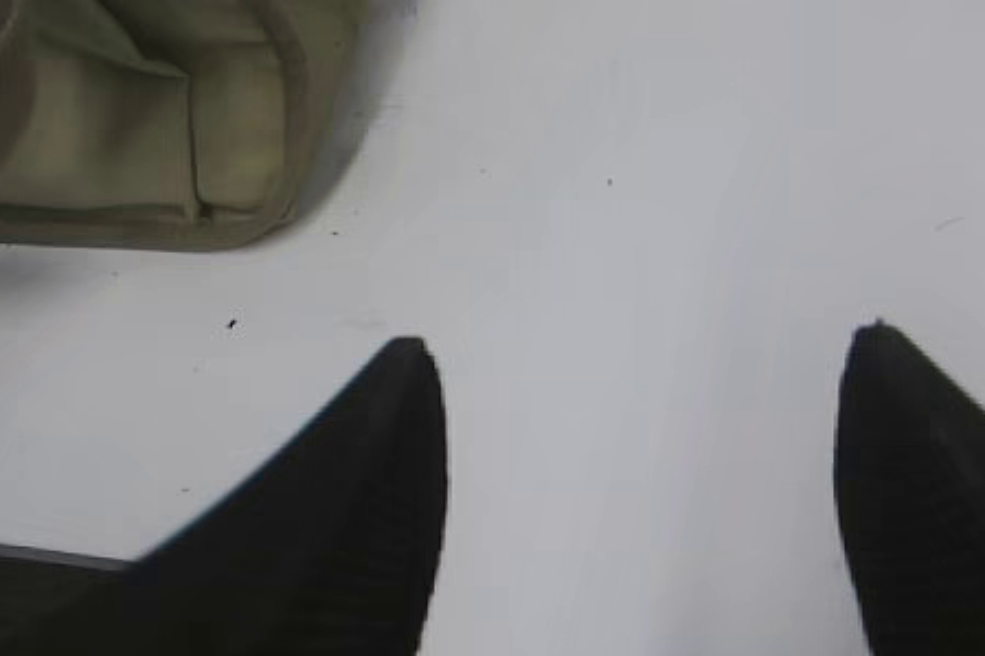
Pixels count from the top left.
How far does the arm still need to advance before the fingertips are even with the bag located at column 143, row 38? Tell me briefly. 10.7 inches forward.
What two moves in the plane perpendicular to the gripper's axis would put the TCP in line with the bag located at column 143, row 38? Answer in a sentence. The alignment correction needed for the bag located at column 143, row 38 in the gripper's frame is 6.7 inches to the left and 1.3 inches down.
